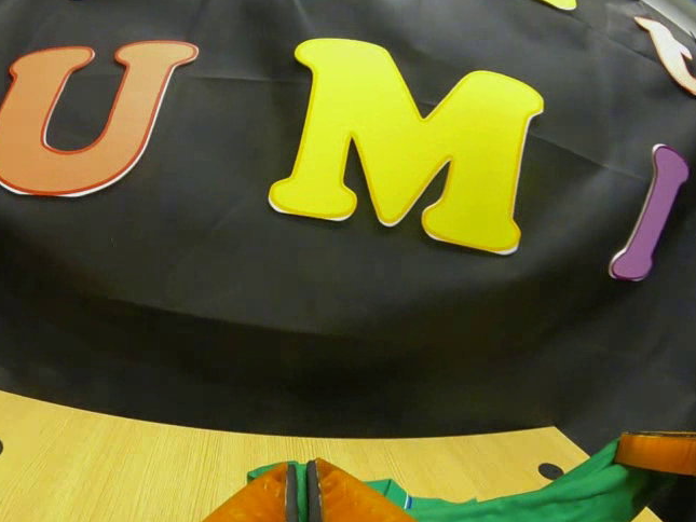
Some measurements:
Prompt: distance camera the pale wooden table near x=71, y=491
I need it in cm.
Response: Approx. 19.0 cm

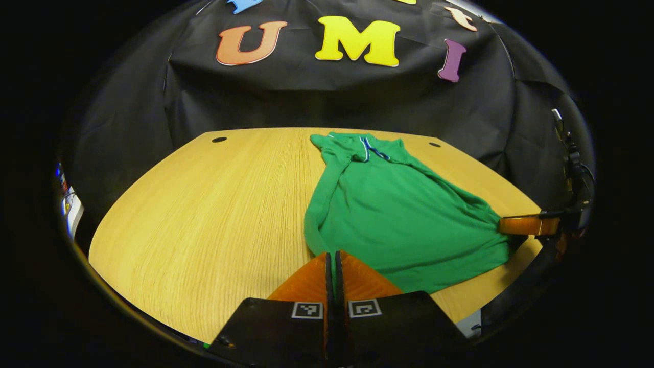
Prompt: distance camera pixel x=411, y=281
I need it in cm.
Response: Approx. 12.8 cm

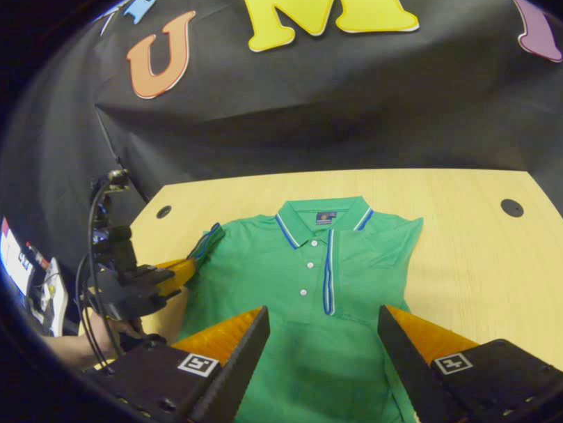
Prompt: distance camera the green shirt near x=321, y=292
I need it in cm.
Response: Approx. 27.3 cm

